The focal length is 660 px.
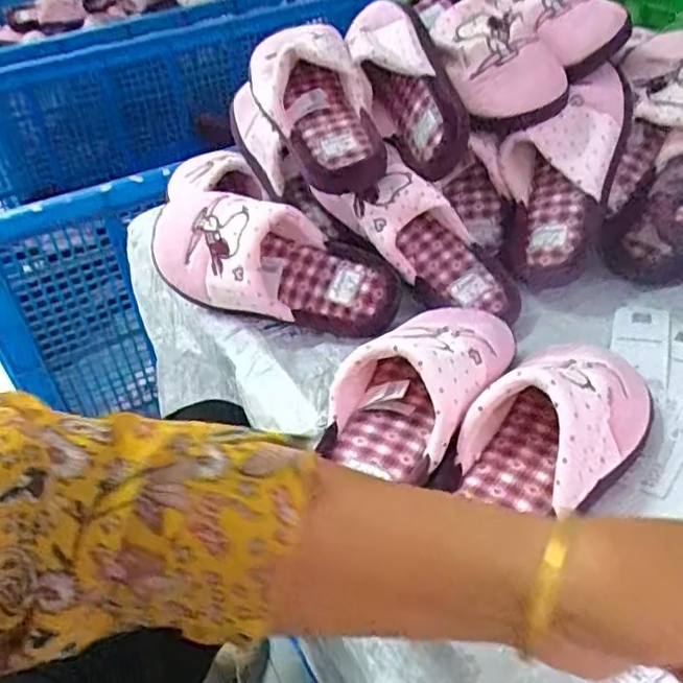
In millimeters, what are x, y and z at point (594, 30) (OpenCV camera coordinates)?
(231, -283, 601)

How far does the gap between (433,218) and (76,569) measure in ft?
1.457

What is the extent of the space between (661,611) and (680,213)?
426 millimetres

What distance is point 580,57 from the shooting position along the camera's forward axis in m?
0.597

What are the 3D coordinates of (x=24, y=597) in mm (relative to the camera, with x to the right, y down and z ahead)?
(-126, 102, 262)

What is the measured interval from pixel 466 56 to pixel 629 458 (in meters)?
0.383

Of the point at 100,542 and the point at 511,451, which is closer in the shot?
the point at 100,542

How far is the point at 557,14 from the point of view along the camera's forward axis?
24.58 inches

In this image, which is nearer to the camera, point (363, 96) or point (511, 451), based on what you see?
point (511, 451)

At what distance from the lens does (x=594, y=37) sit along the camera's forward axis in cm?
59.7

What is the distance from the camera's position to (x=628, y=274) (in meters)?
0.620

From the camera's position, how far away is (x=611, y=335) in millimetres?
568

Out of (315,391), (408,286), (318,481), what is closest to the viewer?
(318,481)

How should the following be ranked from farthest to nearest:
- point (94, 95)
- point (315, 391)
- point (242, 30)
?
point (242, 30)
point (94, 95)
point (315, 391)

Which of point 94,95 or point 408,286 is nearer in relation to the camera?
point 408,286

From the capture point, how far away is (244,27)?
4.738 ft

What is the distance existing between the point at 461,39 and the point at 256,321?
32.2cm

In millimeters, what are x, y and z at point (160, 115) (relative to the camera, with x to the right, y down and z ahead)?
(-409, -510, 1490)

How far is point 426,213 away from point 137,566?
16.45 inches

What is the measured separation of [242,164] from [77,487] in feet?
1.566

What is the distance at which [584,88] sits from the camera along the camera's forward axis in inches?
23.75

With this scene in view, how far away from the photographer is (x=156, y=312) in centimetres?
70.2

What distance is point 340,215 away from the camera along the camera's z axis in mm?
602
